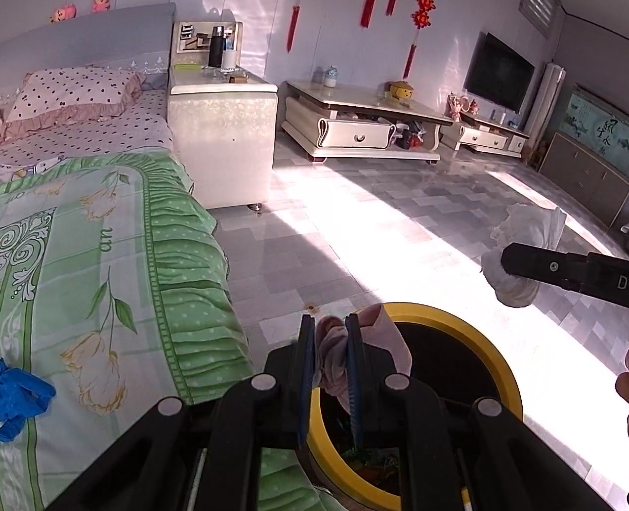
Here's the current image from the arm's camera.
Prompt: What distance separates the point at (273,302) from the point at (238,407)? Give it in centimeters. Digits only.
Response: 100.3

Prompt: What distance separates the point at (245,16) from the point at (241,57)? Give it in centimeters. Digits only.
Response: 33.5

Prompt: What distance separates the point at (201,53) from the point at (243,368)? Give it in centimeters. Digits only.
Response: 194.6

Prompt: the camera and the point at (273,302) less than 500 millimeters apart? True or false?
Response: False

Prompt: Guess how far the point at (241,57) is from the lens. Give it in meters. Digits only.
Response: 1.874

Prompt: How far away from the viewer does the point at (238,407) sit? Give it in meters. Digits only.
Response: 0.068

